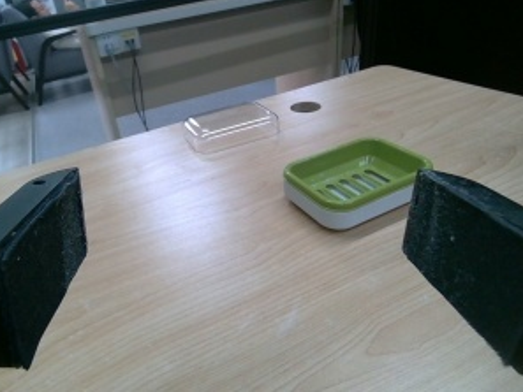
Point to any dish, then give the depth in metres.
(360,181), 0.402 m
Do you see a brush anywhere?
Nope.
